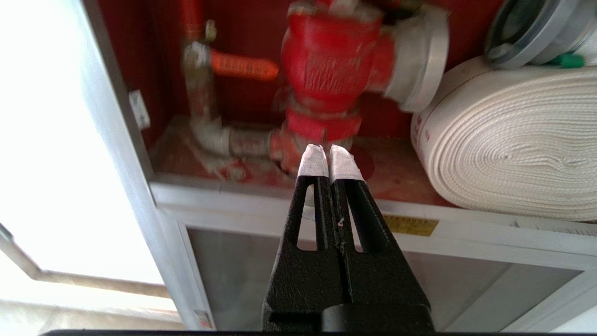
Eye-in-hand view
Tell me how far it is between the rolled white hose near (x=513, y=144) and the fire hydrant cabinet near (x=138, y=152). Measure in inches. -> 17.3
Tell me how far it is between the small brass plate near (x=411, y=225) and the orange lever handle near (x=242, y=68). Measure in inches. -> 11.4
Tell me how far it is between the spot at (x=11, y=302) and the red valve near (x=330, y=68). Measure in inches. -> 65.4
